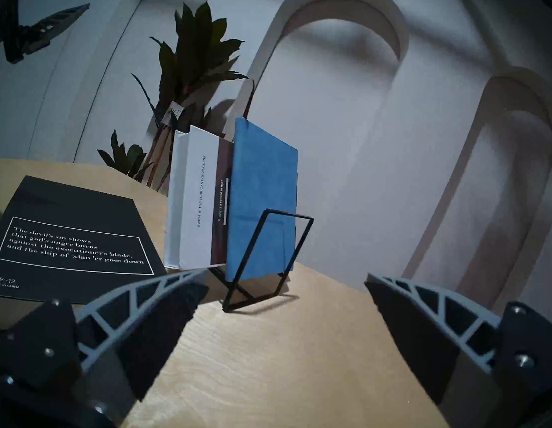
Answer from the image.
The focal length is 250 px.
Ranking the rack at <268, 259> and the spot at <371, 399> by depth, the farther comes out as the rack at <268, 259>.
Depth-wise, of the spot at <109, 262> and the spot at <233, 265>, the nearer is the spot at <109, 262>.
Relative to the camera, the black book at <66, 235> sits at a depth of 233 millimeters.
